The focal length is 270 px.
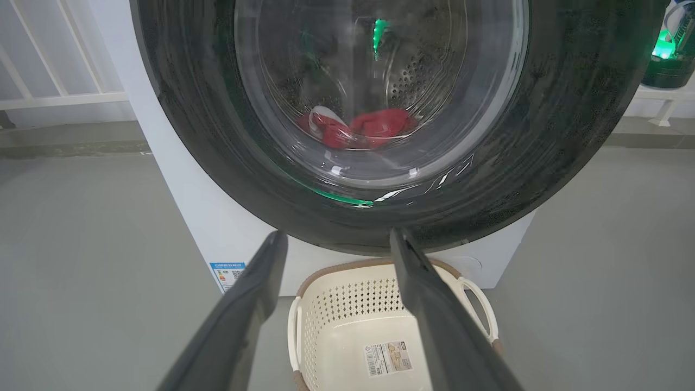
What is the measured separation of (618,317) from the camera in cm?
53.0

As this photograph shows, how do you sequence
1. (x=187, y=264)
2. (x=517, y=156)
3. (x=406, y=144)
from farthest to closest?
(x=187, y=264) → (x=406, y=144) → (x=517, y=156)

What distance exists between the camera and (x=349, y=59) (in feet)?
1.199

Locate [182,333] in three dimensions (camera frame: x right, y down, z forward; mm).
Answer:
(-331, 251, 523)

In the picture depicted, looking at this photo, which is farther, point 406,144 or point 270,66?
point 406,144

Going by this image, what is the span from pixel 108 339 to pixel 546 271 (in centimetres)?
98.4

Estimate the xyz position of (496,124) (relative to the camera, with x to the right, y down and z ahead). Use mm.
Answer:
(184, -104, 323)

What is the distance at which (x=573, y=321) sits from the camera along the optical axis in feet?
1.733

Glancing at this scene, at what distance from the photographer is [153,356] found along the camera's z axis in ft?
1.608

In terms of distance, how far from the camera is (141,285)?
620 millimetres

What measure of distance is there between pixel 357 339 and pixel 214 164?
0.404 m

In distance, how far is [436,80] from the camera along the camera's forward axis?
0.362 m

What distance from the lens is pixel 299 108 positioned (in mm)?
410

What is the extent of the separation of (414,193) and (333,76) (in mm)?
206

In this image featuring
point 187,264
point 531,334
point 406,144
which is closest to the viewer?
point 406,144

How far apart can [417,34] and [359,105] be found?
4.96 inches

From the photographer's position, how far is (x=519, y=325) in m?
0.526

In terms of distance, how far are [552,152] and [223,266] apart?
1.805ft

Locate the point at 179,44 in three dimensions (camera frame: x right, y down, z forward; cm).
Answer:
(-17.2, -16.9, 26.4)

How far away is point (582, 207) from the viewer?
83.4 cm

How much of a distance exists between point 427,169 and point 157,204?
89.3cm

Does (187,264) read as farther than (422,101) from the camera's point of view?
Yes

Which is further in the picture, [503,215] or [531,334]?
[531,334]
